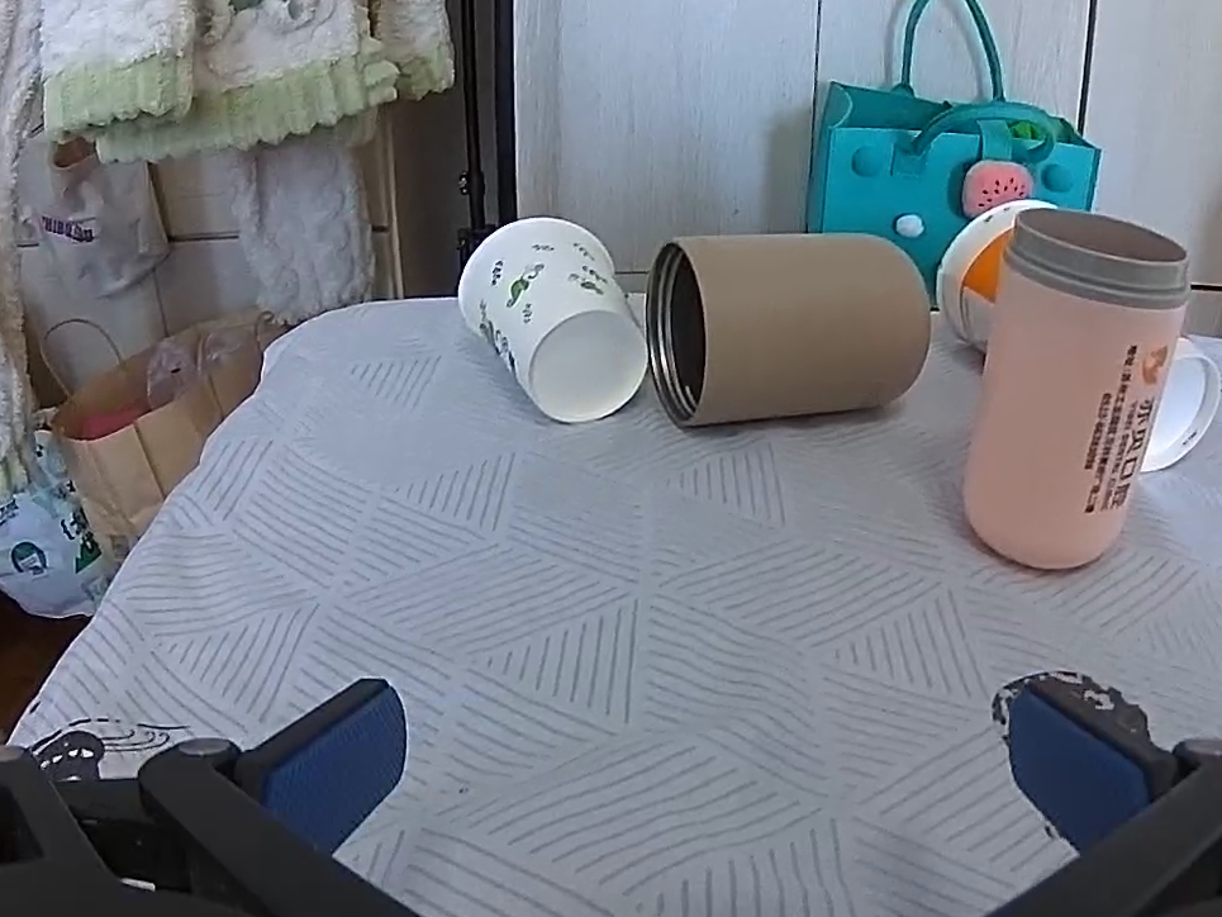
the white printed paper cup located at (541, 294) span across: 0.059 meters
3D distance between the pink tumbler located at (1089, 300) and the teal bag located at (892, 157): 0.665 meters
